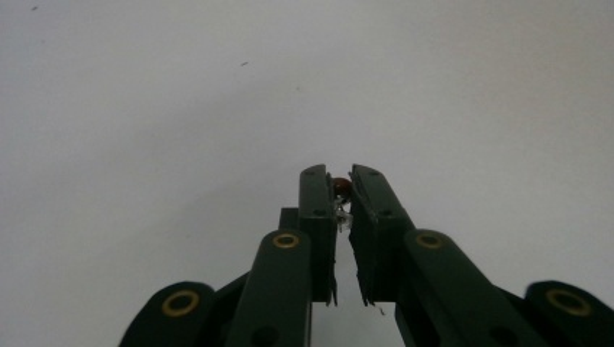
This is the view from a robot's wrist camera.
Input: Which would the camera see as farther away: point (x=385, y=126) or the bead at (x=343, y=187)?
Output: Point (x=385, y=126).
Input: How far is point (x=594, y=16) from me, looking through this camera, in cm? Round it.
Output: 22 centimetres.
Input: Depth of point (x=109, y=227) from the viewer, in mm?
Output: 142 millimetres.
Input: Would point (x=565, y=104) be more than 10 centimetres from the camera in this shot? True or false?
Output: True.
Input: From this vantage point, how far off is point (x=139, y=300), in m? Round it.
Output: 0.13 metres.
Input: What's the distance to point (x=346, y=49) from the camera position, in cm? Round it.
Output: 20 centimetres.
